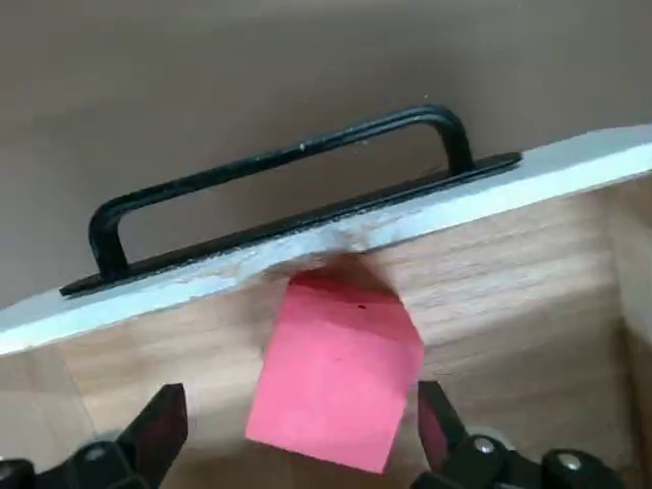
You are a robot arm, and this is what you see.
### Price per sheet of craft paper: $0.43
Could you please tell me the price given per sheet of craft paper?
$0.43 per sheet

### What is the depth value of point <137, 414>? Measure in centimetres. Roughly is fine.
23 centimetres

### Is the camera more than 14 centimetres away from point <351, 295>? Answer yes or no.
Yes

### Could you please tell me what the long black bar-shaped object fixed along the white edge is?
A handle

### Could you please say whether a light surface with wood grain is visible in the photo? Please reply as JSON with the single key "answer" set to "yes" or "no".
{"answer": "yes"}

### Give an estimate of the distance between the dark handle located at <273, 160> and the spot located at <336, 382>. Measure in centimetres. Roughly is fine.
9 centimetres

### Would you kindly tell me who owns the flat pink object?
I'm sorry, but the photo doesn't show who owns the pink object.

